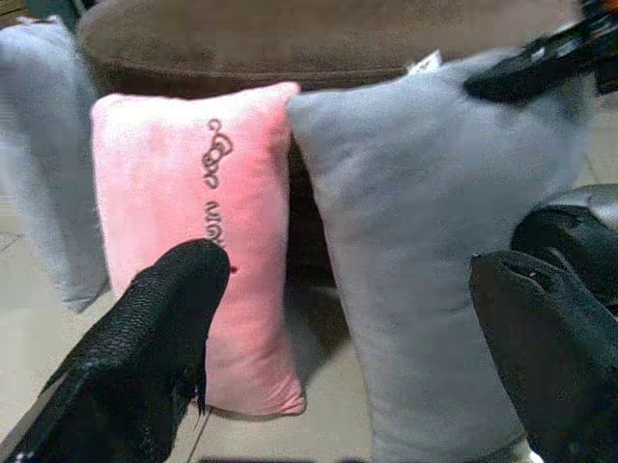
Query: Not the pixel distance, the real one: how far is the pink pillow at (192, 212) from pixel (474, 200)?
Options: 6.5 cm | 50.2 cm | 25.5 cm | 12.9 cm
Result: 25.5 cm
Query: Does the gap between the lens and the pink pillow at (192, 212) exceed 73 cm?
Options: Yes | No
Result: No
Query: Which sits in front relative to the camera, the grey pillow at (435, 241) or pixel (106, 230)?
Options: pixel (106, 230) | the grey pillow at (435, 241)
Result: the grey pillow at (435, 241)
Query: Pixel (16, 58) and the grey pillow at (435, 241): distance?
Options: 52.7 cm | 24.9 cm | 235.8 cm | 111.5 cm
Result: 52.7 cm
Query: does pixel (474, 200) sit further than 70 cm away from the lens
Options: Yes | No
Result: No
Query: How far is pixel (106, 230) away from pixel (438, 39)?
Options: 81.6 cm | 40.6 cm
Result: 40.6 cm
Query: Could you estimate how far pixel (16, 58) is from the camera?
Options: 87.0 cm | 13.9 cm | 47.2 cm | 25.6 cm
Result: 47.2 cm
